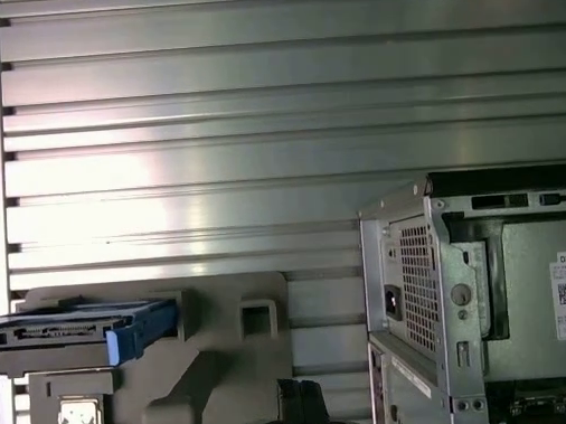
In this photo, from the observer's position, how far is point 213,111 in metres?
0.38

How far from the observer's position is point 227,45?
1.276ft

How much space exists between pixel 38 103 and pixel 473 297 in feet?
1.22

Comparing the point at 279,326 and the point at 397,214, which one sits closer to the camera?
the point at 397,214

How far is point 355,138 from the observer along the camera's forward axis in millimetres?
384

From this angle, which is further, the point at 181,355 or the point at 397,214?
the point at 181,355

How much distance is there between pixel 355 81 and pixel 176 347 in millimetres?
272

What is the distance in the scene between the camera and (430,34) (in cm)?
39.5

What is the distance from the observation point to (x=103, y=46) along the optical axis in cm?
38.6

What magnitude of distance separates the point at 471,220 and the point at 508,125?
224mm

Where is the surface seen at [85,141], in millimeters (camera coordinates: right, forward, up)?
(-170, 378, 61)

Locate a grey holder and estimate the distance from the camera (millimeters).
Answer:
[237, 360], 359 millimeters

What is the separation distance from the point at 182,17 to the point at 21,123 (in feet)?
0.55

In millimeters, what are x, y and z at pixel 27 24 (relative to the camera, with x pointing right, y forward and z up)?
(-224, 386, 165)

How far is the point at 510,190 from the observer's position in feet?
0.69

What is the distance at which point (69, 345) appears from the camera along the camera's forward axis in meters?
0.21

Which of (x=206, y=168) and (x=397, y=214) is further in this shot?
(x=206, y=168)

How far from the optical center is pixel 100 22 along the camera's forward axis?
1.271 ft

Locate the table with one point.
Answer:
(248, 124)
